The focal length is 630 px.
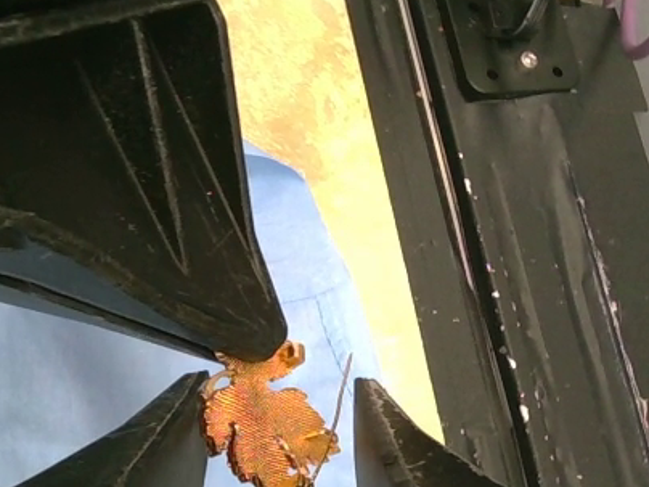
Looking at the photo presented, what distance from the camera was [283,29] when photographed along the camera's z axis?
320 millimetres

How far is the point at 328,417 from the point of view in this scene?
0.262 metres

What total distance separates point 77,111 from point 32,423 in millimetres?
166

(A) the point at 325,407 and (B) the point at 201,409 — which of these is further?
(A) the point at 325,407

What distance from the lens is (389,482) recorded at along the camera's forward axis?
0.084 meters

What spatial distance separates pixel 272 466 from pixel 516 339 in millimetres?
192

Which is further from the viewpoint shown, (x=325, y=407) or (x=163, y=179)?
(x=325, y=407)

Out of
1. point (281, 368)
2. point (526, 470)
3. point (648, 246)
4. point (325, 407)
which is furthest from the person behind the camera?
point (648, 246)

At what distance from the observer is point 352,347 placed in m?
0.277

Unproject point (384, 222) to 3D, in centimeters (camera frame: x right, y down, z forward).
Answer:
(2.9, -1.0, 30.4)

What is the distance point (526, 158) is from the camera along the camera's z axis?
33.0cm

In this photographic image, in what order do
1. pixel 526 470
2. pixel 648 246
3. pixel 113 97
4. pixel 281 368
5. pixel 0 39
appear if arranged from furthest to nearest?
pixel 648 246
pixel 526 470
pixel 281 368
pixel 113 97
pixel 0 39

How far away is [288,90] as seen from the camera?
311 mm

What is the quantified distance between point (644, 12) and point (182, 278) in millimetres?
367

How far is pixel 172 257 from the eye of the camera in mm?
123

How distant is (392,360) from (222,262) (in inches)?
6.52

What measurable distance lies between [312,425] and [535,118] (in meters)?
0.253

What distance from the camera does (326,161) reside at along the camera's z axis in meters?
0.305

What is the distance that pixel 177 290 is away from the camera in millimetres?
122

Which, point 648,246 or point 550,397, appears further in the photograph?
point 648,246

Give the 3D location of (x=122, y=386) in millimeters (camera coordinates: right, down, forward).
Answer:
(-80, 57, 245)

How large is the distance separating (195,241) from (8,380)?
151mm

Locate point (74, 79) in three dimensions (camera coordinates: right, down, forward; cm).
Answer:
(-4.4, -2.9, 11.1)
